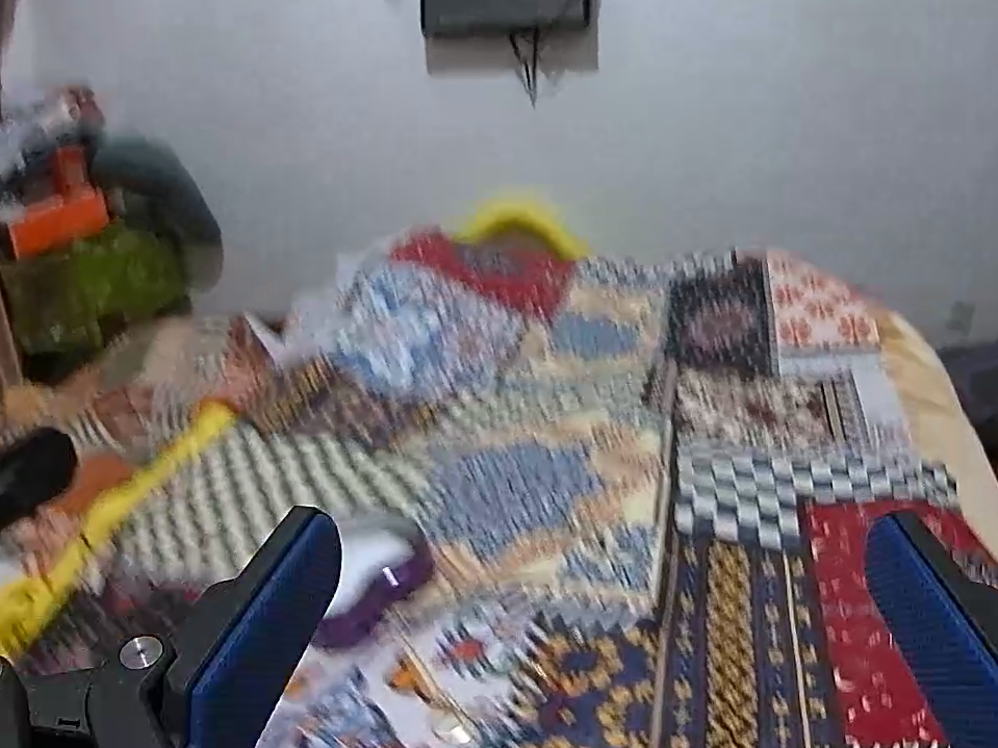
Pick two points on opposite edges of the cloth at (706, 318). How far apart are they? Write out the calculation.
True span ≈ 13.9 cm
Edges: (667, 318), (770, 318)
Span in the image = 770 - 667 = 103 px
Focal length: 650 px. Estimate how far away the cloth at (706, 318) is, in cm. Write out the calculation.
Distance = focal length · true span / span in the image = 650 · 13.9 / 103 = 87.7 cm
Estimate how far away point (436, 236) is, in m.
0.917
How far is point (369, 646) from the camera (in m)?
0.324
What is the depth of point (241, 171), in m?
1.542
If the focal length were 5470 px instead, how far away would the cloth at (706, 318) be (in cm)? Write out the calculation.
Distance = focal length · true span / span in the image = 5470 · 13.9 / 103 = 738.2 cm
